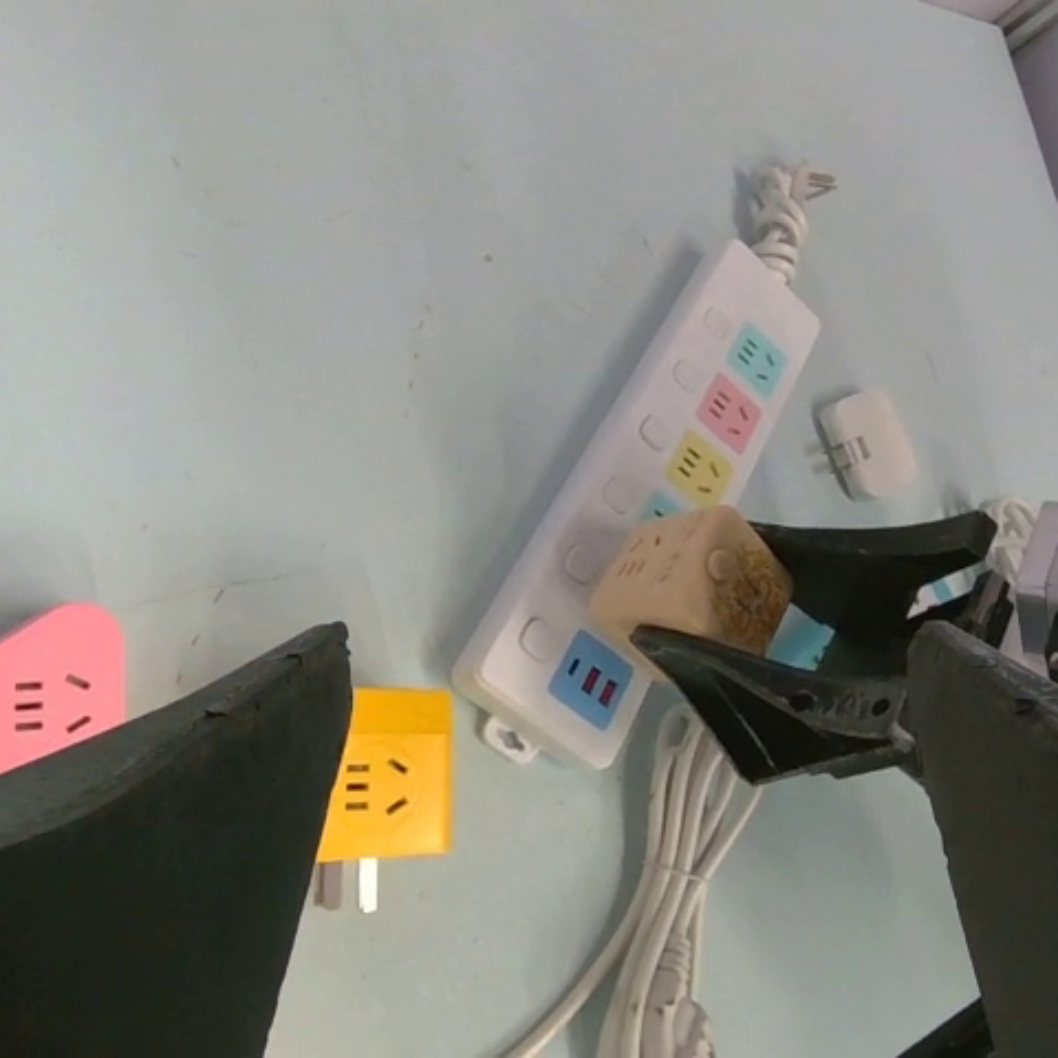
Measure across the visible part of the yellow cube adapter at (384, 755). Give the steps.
Real span ≈ 5.7 cm
Edges: (384, 688), (384, 856)
Span in pixels = 856 − 688 = 168 px
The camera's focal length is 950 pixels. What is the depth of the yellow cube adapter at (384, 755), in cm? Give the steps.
Depth = focal length × real span / span in pixels = 950 × 5.7 / 168 = 32.2 cm
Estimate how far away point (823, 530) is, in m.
0.40
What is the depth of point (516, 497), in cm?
45.6
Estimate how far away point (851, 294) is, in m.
0.63
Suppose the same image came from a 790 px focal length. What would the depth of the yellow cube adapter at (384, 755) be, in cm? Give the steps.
Depth = focal length × real span / span in pixels = 790 × 5.7 / 168 = 26.8 cm
